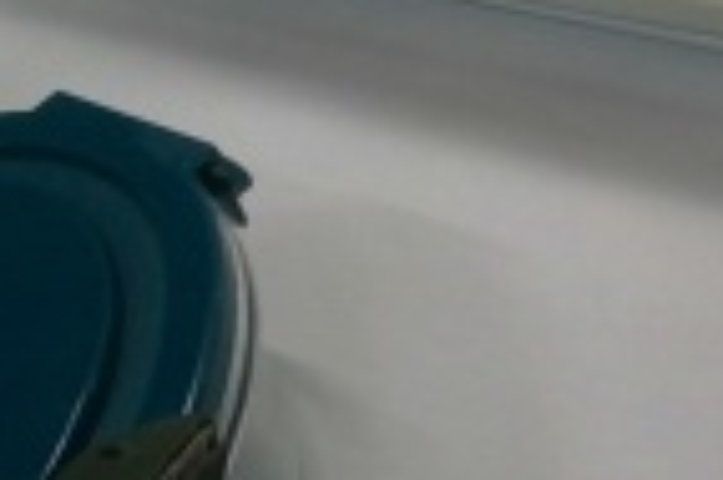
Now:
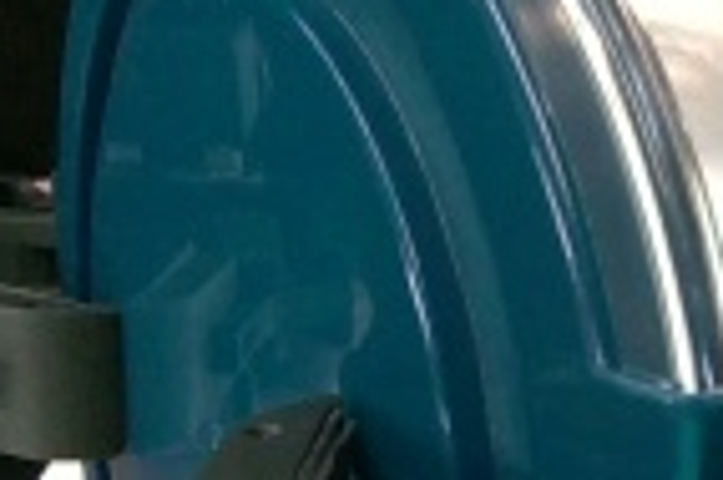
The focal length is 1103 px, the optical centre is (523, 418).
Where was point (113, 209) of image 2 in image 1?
moved
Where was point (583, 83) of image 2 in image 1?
moved
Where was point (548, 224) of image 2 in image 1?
moved
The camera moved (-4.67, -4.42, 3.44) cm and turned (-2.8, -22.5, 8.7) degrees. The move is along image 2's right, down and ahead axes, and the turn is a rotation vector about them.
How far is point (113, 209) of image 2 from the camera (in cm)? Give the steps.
Match in image 1: it moved, so can't triangulate
Depth: about 17.4 cm
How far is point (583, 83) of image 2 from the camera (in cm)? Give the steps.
Match in image 1: it moved, so can't triangulate
Depth: about 7.8 cm
